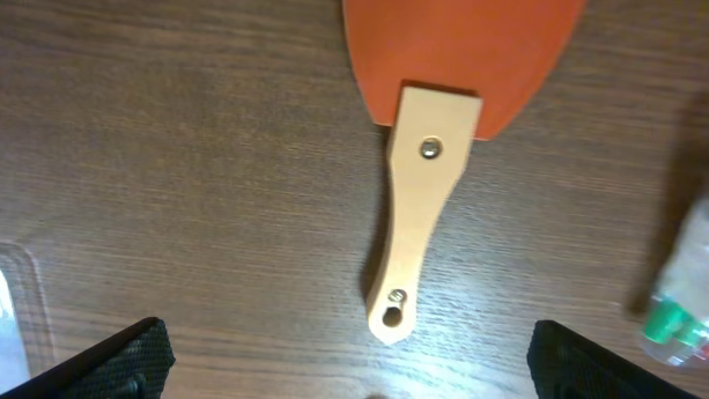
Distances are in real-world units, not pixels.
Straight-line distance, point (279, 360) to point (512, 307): 5 inches.
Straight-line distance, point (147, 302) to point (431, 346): 6 inches.
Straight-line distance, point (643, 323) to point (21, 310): 14 inches.
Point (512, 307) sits 8 inches from the camera.
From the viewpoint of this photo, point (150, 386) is 3 inches away.
